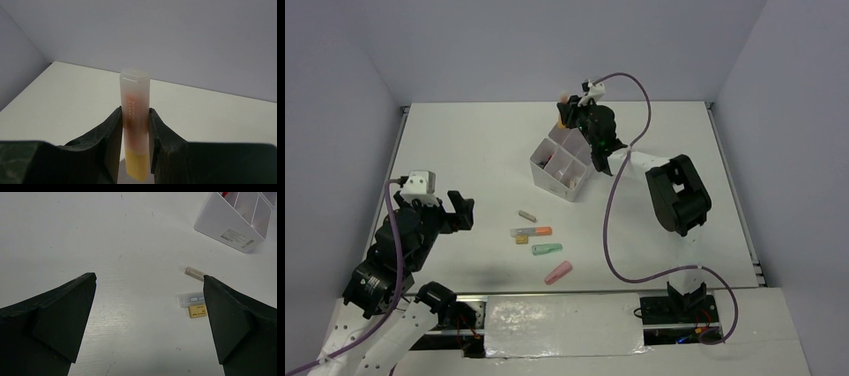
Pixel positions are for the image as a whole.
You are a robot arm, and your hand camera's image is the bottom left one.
How far must the jaws travel forward to reach the level of the beige eraser at (194, 272)? -> roughly 15.4 centimetres
how far the yellow eraser at (196, 311) from gripper fingers -> roughly 26.5 centimetres
Give me the side offset to the white four-compartment box at (237, 229), measured from the fingertips. -> 17.3 centimetres to the right
